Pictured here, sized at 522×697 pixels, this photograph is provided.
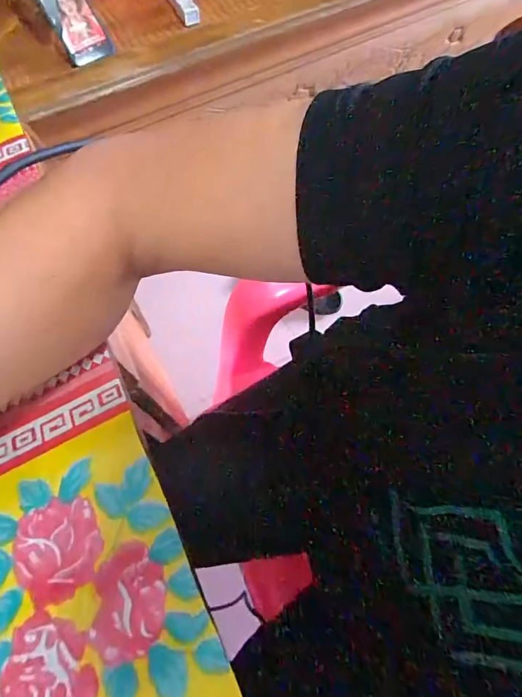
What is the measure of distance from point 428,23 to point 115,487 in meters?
1.101

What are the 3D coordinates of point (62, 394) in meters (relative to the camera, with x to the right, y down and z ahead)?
(-0.098, 0.020, 0.193)

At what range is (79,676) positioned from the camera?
161 mm

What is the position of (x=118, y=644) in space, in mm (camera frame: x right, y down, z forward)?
(-53, 103, 162)

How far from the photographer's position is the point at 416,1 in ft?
2.467

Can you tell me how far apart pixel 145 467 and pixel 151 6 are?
843mm

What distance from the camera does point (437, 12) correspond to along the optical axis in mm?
808

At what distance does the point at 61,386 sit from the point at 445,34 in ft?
3.751

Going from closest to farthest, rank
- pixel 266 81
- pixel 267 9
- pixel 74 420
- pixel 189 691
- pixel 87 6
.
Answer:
pixel 189 691
pixel 74 420
pixel 87 6
pixel 267 9
pixel 266 81

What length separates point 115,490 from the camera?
7.04 inches

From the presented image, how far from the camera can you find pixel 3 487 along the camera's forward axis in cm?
17.7

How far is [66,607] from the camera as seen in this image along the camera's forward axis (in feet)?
0.548

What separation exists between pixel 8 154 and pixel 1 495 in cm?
20.9

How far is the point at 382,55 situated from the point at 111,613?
1.070 metres

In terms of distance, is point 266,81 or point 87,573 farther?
point 266,81

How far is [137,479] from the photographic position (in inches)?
7.07

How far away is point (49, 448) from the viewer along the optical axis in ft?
0.599

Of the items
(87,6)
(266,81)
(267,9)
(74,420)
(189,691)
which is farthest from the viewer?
(266,81)

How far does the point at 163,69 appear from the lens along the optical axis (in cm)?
60.7

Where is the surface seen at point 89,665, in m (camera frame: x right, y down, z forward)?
(-0.064, 0.111, 0.163)

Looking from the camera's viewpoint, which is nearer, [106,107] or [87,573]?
[87,573]

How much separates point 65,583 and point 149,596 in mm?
36
